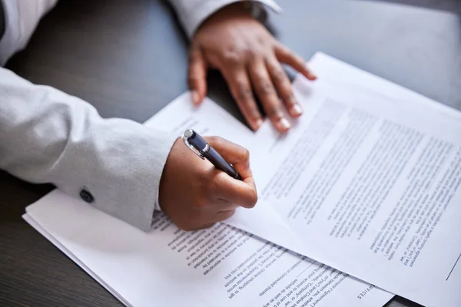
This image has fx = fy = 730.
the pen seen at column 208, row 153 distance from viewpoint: 73 centimeters
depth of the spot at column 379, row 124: 86 centimeters
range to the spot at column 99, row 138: 79 centimeters
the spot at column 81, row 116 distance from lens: 81 centimeters
